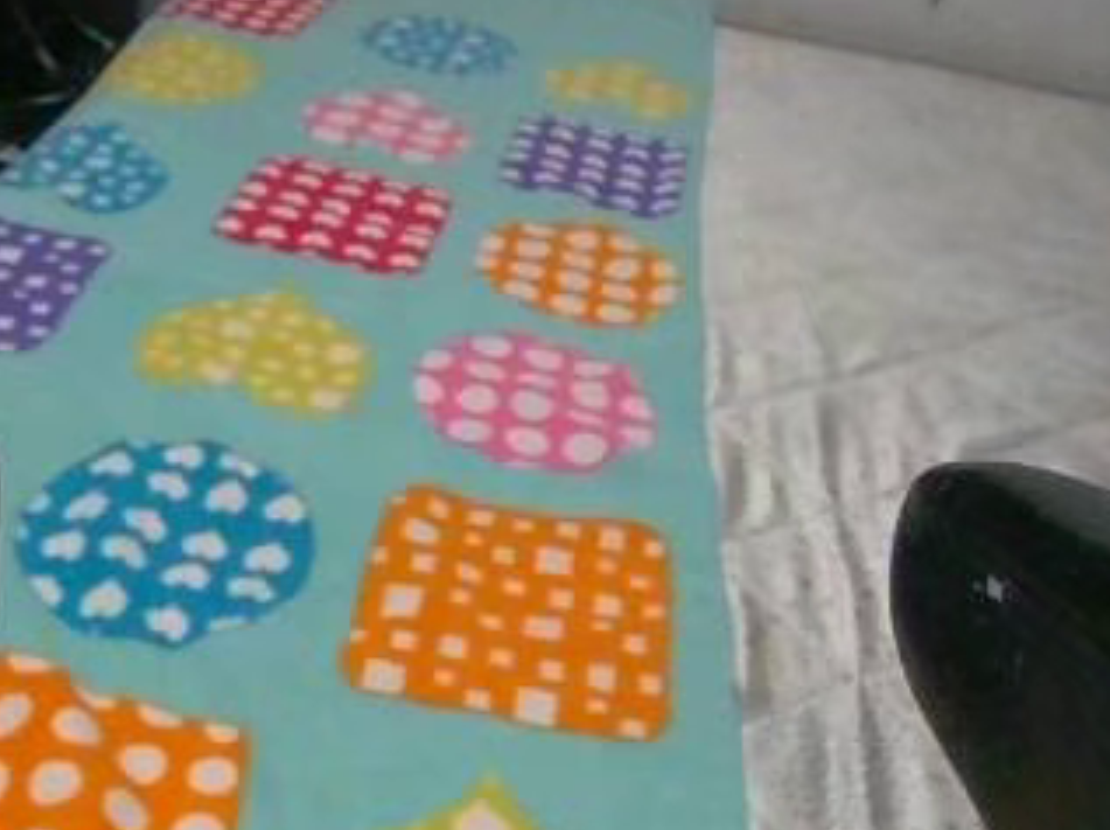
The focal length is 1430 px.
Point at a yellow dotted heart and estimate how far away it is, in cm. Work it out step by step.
Position in the image: (299, 362)
Edges: (158, 320), (366, 369)
Apparent size = sqrt((366 - 158)^2 + (369 - 320)^2) = 214 px
Physical size: about 11.8 cm
Distance from the camera = focal length * physical size / apparent size = 1430 * 11.8 / 214 = 78.9 cm
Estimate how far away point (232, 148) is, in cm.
97.4
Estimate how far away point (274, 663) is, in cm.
57.9
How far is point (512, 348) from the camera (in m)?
0.811
